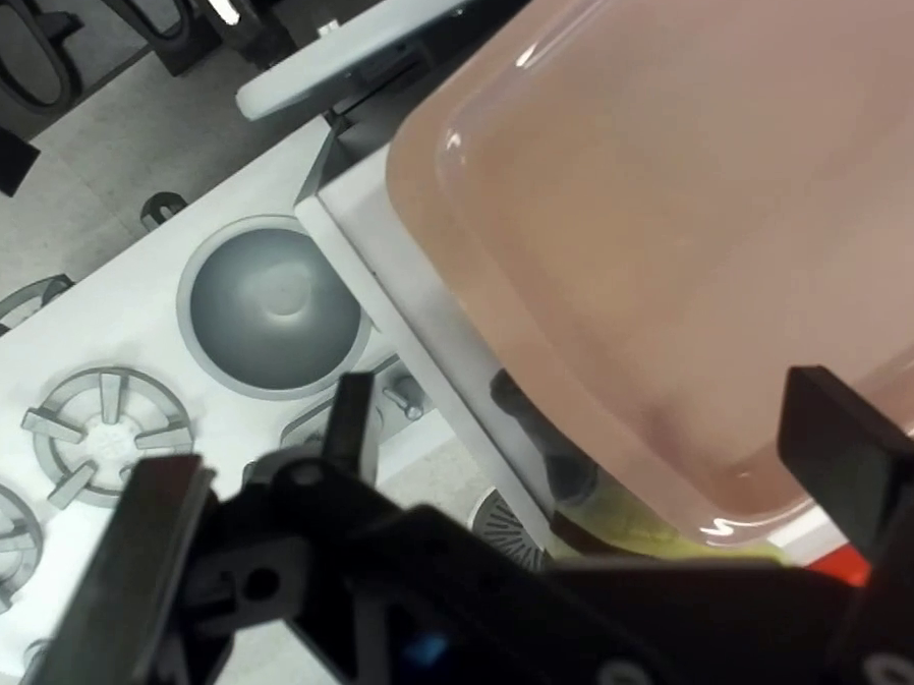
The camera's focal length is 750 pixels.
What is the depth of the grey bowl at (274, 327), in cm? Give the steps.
Real size ≈ 15.8 cm
Opposite edges: (208, 238), (319, 390)
Size in pixels = sqrt((319 - 208)^2 + (390 - 238)^2) = 188 px
Depth = focal length * real size / size in pixels = 750 * 15.8 / 188 = 63.0 cm
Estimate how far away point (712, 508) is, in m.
0.20
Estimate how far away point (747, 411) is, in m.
0.20
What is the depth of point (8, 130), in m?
0.34
